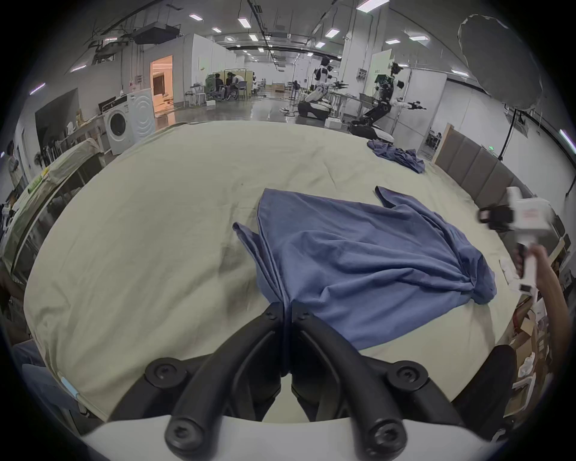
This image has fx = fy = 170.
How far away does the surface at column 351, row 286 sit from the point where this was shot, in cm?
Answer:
about 17.3 centimeters
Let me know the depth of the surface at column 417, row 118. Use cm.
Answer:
about 190.6 centimeters
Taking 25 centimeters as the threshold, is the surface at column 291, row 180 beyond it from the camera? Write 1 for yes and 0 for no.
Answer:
1
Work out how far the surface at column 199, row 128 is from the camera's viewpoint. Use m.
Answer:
about 0.654 meters
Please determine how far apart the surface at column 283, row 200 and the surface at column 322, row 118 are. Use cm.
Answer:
about 395.9 centimeters
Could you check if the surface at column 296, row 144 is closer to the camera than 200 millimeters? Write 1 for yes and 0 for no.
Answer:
0
